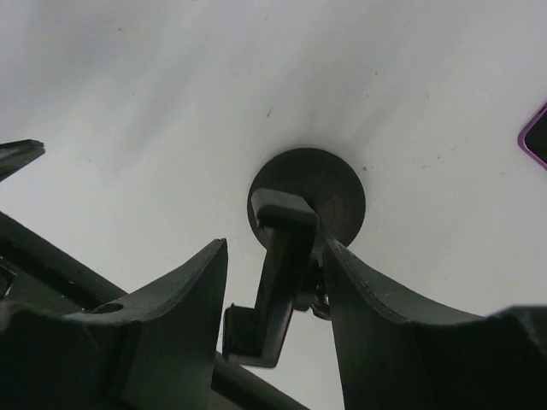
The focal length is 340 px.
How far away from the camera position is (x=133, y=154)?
318 millimetres

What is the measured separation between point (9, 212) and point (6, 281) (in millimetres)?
71

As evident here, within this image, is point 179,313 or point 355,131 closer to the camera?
point 179,313

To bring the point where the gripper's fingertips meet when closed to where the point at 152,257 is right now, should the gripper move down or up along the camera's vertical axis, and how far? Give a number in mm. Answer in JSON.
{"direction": "down", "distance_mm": 35}

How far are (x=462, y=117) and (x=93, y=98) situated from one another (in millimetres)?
345

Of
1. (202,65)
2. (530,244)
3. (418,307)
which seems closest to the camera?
(418,307)

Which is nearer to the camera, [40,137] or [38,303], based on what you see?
[40,137]

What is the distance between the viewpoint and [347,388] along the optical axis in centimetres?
10.1

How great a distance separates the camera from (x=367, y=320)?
0.077 meters

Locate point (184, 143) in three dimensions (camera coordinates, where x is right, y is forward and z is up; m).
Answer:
(-0.088, 0.316, 0.060)

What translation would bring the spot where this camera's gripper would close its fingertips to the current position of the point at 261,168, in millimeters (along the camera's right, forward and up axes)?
(-13, 168, 53)

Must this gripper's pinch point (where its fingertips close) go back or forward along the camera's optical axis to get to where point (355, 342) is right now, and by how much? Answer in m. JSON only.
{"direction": "back", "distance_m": 0.060}

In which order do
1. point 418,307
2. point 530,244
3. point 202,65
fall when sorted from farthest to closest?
point 530,244 → point 202,65 → point 418,307

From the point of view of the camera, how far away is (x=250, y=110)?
12.20 inches

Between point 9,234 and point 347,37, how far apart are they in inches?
15.16

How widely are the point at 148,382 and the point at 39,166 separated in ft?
1.106

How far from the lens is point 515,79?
0.303m

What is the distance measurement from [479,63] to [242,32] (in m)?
0.217

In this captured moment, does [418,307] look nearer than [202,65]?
Yes

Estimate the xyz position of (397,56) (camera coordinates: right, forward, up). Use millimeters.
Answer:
(108, 299, 136)

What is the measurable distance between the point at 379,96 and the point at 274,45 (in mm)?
106

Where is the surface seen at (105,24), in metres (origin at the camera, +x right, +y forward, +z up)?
(-0.153, 0.294, 0.163)

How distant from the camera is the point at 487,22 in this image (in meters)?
0.293

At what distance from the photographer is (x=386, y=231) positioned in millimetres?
333

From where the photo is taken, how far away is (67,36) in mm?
296

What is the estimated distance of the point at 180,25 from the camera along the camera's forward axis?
0.966 feet

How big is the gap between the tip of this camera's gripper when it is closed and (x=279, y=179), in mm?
168
